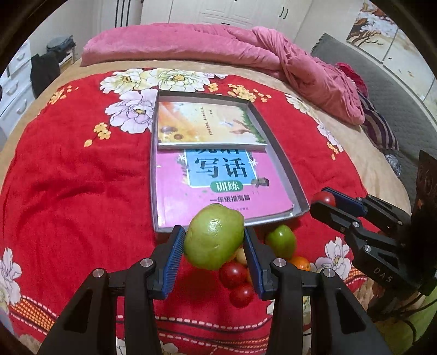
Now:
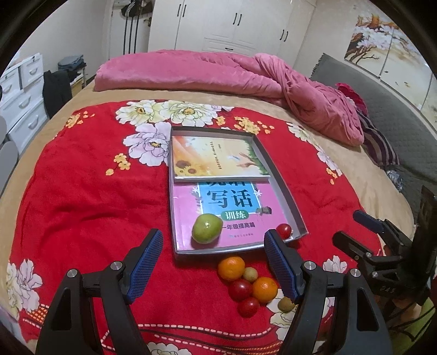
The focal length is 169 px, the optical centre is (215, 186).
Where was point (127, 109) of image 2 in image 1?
[112, 79]
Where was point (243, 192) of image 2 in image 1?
[236, 160]
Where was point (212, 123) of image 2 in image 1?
[203, 89]
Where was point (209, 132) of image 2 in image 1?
[199, 97]
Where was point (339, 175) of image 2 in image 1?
[340, 151]
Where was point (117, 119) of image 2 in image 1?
[101, 89]
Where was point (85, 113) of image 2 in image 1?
[69, 88]
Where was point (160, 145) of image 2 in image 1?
[145, 111]
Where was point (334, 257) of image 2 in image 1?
[337, 238]
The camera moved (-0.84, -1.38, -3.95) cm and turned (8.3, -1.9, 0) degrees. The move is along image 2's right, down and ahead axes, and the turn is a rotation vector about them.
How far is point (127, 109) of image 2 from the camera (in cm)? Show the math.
Match in image 1: (112, 79)
Lens distortion: too large to triangulate
Estimated depth ≈ 41.4 cm
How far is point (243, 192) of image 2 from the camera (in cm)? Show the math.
Match in image 1: (236, 160)
Lens distortion: small
Without the rotation = (236, 160) rotated by (-8.3, 1.9, 0) degrees = (241, 185)
Shift in y = 185 − 192 = -7 px, too small to triangulate
Estimated depth ≈ 33.1 cm
